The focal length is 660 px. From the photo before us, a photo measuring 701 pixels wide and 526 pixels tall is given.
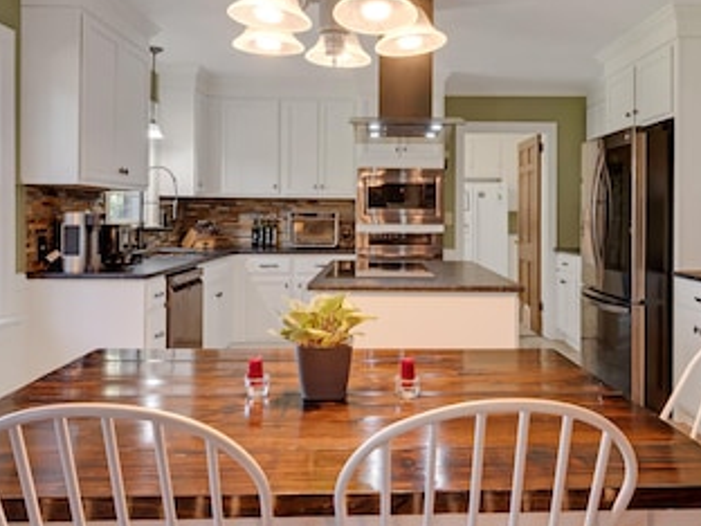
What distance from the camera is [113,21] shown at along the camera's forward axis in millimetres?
3680

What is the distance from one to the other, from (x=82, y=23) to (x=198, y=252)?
215 centimetres

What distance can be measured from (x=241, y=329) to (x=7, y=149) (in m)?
2.54

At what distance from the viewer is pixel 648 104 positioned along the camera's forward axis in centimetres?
393

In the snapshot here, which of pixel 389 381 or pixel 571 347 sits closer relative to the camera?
pixel 389 381

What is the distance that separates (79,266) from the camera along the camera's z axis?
11.8 ft

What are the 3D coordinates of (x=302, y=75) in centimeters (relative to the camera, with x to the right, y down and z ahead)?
(-39, -156, 543)

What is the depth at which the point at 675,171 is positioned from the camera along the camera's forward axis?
11.8 ft

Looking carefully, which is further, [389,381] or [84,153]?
[84,153]

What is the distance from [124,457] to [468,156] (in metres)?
7.06

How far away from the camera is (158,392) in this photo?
1647mm

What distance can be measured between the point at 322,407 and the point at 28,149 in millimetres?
2595

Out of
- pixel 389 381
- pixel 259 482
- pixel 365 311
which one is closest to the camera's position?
pixel 259 482

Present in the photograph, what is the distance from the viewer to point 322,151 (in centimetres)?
573

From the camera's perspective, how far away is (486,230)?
7.54 metres

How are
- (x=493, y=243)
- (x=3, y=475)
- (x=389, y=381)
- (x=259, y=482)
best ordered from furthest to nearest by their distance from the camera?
1. (x=493, y=243)
2. (x=389, y=381)
3. (x=3, y=475)
4. (x=259, y=482)

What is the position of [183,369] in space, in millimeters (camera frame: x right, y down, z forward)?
(-450, 284, 1864)

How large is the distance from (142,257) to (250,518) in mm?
3827

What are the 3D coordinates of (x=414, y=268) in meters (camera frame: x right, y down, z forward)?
(0.39, 0.02, 3.92)

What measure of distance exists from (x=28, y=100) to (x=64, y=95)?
0.60ft

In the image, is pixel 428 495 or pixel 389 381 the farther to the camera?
pixel 389 381

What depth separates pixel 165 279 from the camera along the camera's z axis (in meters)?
3.80

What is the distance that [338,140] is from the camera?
572cm
